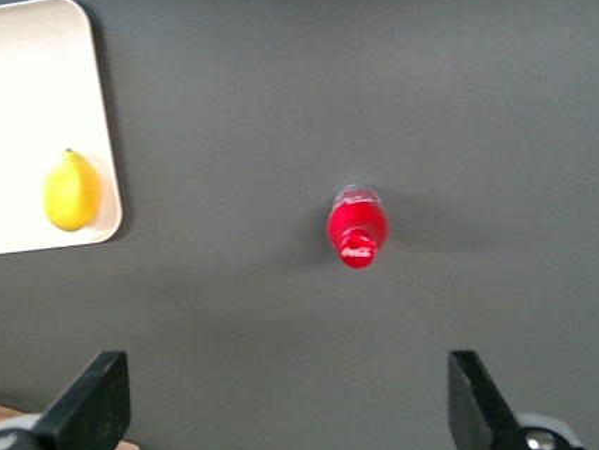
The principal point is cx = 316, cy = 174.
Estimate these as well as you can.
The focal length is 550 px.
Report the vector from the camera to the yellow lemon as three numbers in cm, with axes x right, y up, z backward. (-25.0, -1.0, -55.8)
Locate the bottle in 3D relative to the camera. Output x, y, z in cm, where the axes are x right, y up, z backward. (3.3, -3.8, -42.2)
